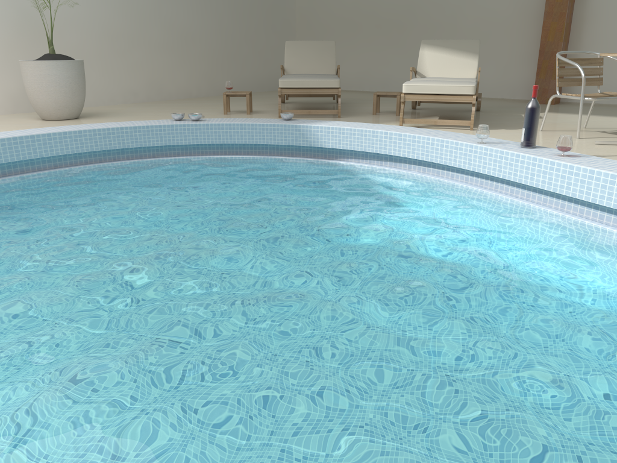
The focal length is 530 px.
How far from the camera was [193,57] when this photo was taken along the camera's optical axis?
8.58m

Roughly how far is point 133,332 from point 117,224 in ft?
4.63

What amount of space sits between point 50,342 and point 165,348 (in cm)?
44

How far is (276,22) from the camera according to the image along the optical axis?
32.4 feet

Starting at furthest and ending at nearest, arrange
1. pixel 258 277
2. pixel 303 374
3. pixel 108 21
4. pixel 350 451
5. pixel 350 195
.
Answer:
1. pixel 108 21
2. pixel 350 195
3. pixel 258 277
4. pixel 303 374
5. pixel 350 451

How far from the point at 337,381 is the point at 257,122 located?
3893mm

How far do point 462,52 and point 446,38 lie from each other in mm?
2358

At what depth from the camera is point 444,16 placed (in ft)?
27.9

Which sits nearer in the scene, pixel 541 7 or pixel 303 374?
pixel 303 374

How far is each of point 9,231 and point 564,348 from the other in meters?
3.00

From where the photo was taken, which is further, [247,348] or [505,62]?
[505,62]

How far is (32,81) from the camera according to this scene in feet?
18.9

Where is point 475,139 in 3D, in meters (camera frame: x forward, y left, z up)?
(4.22, -1.32, 0.73)

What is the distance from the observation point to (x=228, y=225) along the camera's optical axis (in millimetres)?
3268

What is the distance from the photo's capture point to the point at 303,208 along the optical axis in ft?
11.8

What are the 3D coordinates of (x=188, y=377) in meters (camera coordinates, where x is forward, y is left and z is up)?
(1.76, 0.40, -0.48)

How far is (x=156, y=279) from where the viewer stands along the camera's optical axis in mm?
2502

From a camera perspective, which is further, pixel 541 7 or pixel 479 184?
pixel 541 7

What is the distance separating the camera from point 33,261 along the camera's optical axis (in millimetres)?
2711

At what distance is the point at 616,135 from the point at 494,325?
3.71 meters

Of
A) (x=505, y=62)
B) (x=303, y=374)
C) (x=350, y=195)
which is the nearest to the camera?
(x=303, y=374)

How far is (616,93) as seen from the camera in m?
4.91

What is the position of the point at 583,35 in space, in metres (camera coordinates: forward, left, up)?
(7.37, -3.79, 2.70)
